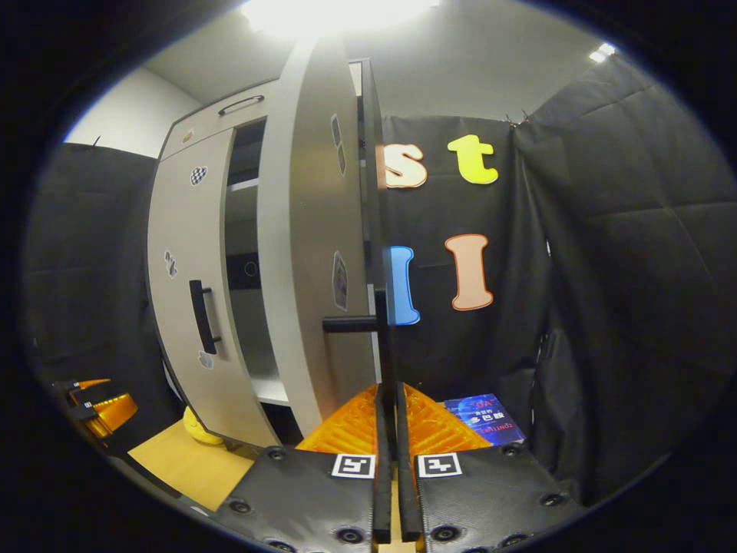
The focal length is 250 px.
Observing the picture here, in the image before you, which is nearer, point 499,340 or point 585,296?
point 585,296

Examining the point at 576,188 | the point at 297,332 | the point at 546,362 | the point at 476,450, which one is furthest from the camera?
the point at 546,362

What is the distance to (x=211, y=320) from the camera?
37.1 centimetres

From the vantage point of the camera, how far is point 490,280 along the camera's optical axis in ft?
2.797

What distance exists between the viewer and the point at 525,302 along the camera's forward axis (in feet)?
2.599

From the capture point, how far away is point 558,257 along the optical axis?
656 mm

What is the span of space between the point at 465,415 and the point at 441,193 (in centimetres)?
86.4

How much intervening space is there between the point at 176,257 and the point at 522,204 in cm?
109.6

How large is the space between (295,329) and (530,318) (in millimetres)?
948

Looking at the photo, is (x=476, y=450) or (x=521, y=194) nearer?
(x=476, y=450)

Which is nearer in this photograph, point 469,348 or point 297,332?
point 297,332

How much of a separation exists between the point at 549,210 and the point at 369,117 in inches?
28.45

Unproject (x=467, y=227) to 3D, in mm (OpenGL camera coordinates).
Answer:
(367, 210, -859)

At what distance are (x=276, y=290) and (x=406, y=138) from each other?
1.060 m

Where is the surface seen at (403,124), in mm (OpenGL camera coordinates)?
(138, 763, -894)

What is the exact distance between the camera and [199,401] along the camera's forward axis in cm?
41.0

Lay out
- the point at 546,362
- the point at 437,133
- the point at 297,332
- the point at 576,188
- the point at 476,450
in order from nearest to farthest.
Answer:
the point at 476,450, the point at 297,332, the point at 576,188, the point at 546,362, the point at 437,133

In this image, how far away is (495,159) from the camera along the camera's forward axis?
821mm

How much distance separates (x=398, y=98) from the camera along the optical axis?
91.0cm

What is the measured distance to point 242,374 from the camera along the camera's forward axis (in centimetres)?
38.1

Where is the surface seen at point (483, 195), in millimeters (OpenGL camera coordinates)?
(440, 362, -841)

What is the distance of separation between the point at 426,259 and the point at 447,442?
2.776ft

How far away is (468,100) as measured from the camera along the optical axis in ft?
2.801
